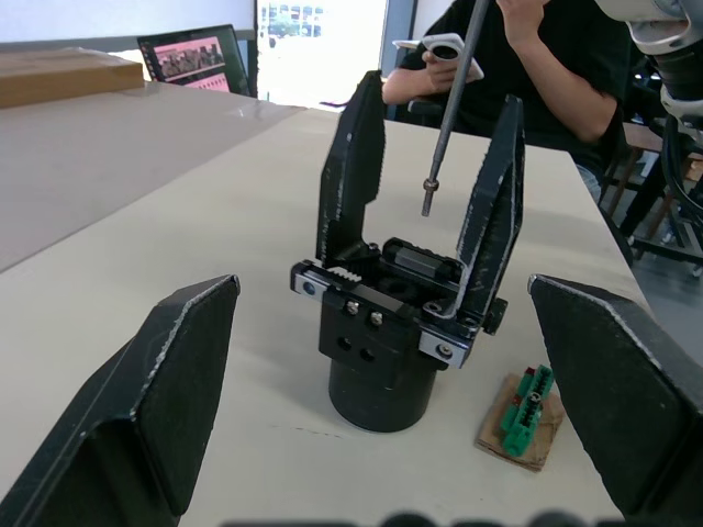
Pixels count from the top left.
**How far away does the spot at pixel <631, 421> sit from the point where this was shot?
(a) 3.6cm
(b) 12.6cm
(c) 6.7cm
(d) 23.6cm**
(c)

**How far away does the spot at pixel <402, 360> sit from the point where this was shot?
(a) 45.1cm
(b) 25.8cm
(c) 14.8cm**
(c)

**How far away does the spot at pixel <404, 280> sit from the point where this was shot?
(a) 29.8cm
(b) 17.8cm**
(b)

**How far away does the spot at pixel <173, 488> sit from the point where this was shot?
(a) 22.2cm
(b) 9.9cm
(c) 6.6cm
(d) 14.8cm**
(c)

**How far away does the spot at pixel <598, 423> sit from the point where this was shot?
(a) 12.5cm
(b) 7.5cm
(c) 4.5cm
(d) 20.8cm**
(b)

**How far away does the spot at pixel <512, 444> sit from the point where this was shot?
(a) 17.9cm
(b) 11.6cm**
(a)

